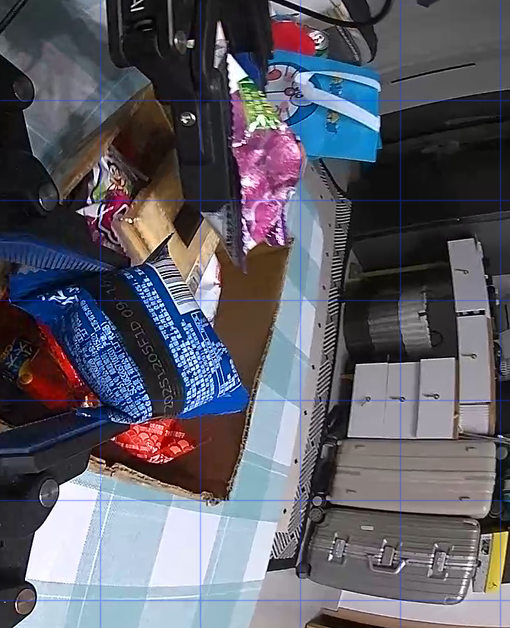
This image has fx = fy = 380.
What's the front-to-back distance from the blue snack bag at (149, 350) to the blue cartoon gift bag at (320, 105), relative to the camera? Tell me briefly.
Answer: 0.467 m, approximately.
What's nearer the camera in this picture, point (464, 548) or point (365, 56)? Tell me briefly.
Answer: That's point (464, 548).
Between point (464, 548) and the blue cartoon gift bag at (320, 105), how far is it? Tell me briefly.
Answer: Around 1.621 m.
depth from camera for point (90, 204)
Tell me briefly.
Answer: About 0.175 m.
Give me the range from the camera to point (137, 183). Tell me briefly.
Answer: That's 0.199 m.
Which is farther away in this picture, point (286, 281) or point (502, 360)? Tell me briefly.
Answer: Point (502, 360) is more distant.
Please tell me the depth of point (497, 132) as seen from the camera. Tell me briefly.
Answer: Its depth is about 2.126 m.
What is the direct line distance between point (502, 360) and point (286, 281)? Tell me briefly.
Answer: roughly 1.807 m
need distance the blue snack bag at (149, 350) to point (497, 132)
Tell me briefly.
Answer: Around 3.076 m, point to point.
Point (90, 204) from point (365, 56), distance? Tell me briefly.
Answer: Around 2.229 m, point to point.
